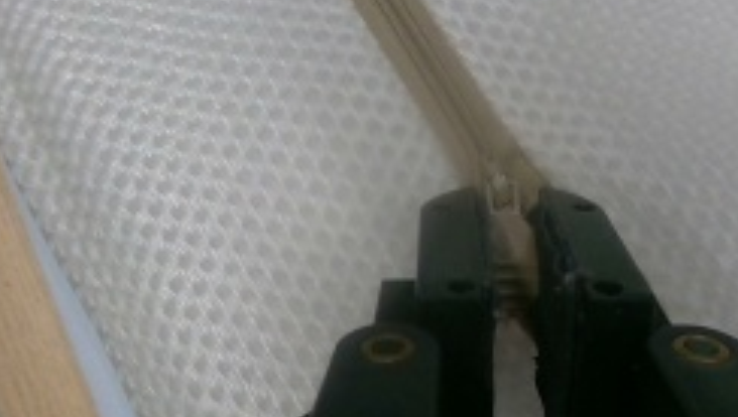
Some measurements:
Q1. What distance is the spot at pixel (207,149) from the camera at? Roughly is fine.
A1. 116 millimeters

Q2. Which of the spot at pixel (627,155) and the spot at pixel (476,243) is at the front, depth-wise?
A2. the spot at pixel (476,243)

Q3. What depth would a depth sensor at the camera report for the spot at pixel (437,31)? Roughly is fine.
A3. 124 millimeters

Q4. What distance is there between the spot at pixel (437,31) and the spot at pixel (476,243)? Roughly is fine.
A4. 53 millimeters

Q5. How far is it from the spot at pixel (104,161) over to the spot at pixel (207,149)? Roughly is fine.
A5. 18 millimeters

